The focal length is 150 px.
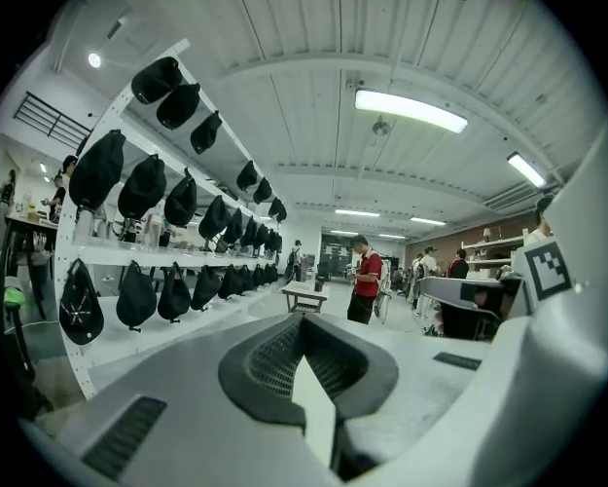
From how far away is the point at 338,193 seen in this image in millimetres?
3757

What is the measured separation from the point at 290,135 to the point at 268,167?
951 mm

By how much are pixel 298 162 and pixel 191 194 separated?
2.54 metres

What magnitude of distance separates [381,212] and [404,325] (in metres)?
3.35

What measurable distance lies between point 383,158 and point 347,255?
11.443 feet

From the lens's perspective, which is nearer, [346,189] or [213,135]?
[213,135]

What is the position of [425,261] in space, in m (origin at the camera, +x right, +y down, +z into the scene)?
(2.838, 0.429, 2.870)

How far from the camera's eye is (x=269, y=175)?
2.93 metres

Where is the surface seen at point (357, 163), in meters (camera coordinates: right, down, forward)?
(0.988, -1.476, 2.420)

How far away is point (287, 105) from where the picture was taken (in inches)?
56.17

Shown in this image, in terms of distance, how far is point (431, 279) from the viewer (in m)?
0.15

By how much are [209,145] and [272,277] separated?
58.72 inches

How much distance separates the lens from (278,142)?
2.14 meters

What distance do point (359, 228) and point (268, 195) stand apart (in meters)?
4.41

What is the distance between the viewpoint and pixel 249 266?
1.36m

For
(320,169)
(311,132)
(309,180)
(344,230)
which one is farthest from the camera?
(344,230)

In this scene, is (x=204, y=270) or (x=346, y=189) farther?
(x=346, y=189)

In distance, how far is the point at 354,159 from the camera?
2.34 meters

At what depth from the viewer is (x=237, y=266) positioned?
1.15m

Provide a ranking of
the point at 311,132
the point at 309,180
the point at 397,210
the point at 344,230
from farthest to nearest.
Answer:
the point at 344,230, the point at 397,210, the point at 309,180, the point at 311,132

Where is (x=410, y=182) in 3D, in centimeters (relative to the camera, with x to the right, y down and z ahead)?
(209.4, -119.2, 241.7)

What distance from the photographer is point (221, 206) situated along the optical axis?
77.5cm
